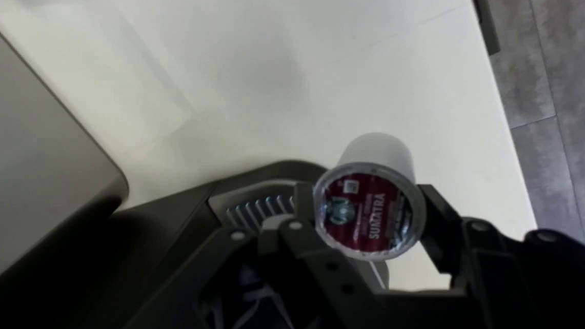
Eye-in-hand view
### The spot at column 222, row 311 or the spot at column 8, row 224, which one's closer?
The spot at column 222, row 311.

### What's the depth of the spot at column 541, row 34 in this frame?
97.9 cm.

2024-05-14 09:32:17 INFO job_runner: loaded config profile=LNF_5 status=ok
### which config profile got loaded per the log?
The loaded profile was LNF_5.

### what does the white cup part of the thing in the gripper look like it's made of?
white translucent plastic

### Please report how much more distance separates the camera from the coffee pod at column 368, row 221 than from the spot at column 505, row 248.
4.2 cm.

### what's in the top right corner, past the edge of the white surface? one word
Floor

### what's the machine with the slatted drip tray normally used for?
It's most likely used for brewing coffee.

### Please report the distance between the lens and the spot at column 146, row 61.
34.1 cm.

